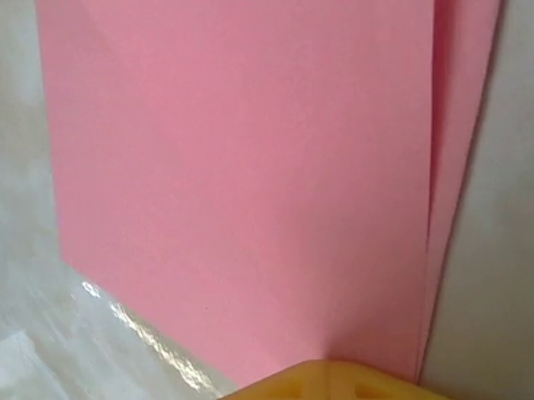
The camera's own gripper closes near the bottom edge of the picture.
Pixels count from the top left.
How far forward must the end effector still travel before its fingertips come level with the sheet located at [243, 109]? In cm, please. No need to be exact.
Roughly 1 cm
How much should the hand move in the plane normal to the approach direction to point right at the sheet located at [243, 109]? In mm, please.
Left 13 mm, up 45 mm
